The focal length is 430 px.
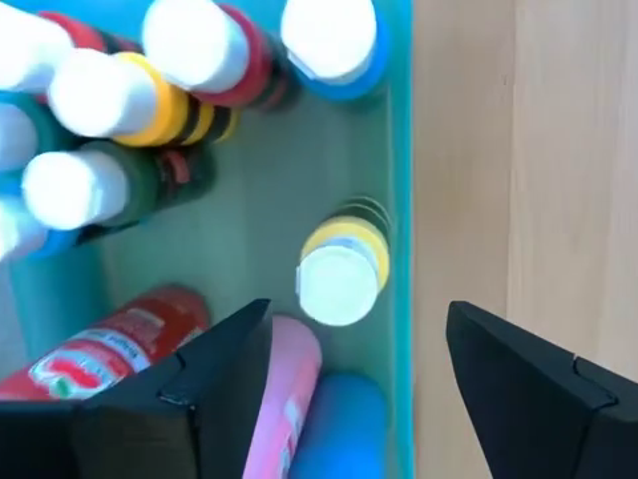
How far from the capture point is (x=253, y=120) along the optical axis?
229mm

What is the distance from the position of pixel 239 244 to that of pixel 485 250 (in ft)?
0.439

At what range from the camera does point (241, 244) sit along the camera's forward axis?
24.6cm

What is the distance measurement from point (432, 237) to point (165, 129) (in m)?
0.140

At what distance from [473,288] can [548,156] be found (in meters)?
0.075

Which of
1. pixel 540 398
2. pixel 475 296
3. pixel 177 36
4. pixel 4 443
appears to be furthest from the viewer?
pixel 475 296

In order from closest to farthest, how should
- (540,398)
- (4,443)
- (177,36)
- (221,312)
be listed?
(4,443), (540,398), (177,36), (221,312)

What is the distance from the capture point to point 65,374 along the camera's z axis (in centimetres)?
14.3

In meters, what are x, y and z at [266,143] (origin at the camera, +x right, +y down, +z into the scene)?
(-0.028, -0.051, 0.231)

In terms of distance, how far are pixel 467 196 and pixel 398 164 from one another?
3.9cm

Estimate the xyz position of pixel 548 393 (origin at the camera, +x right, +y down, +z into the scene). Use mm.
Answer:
(36, 24, 67)

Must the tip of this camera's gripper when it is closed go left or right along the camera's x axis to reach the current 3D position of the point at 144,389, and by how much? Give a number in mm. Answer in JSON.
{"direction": "left", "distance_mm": 35}

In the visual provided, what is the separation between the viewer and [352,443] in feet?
0.609

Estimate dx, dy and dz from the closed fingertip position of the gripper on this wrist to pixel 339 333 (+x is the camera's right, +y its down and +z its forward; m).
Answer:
(0.002, 0.034, 0.138)

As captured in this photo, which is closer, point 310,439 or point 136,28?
point 310,439

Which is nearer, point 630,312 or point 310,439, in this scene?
point 310,439

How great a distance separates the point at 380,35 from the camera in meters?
0.136

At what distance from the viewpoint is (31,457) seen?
36mm

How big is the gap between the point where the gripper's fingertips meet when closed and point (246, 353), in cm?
3.7

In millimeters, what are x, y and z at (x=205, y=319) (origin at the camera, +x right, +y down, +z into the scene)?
(-63, 44, 236)

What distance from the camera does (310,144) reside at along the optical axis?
8.94 inches

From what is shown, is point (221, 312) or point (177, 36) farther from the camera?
point (221, 312)

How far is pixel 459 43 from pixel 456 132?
0.041m

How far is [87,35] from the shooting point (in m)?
0.161

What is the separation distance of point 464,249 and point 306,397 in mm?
110

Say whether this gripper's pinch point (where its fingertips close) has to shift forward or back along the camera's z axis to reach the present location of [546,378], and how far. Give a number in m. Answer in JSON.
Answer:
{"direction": "back", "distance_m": 0.042}

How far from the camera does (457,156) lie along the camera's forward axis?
0.216m
